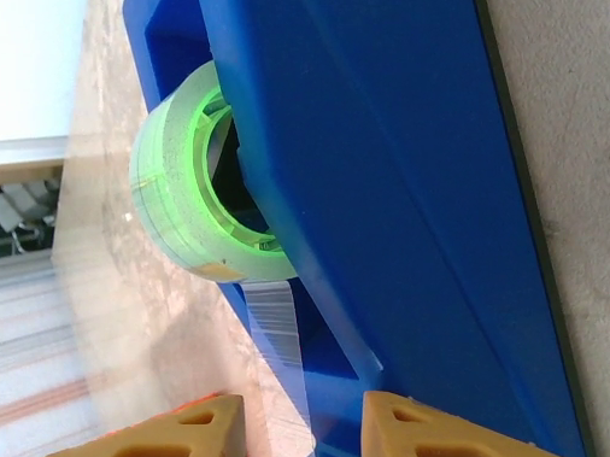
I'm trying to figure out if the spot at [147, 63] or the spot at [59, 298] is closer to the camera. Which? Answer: spot at [147, 63]
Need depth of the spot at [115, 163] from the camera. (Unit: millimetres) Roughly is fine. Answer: 403
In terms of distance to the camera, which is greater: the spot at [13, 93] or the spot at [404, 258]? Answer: spot at [13, 93]
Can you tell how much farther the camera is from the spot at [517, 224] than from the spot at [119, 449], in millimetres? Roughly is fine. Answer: 36
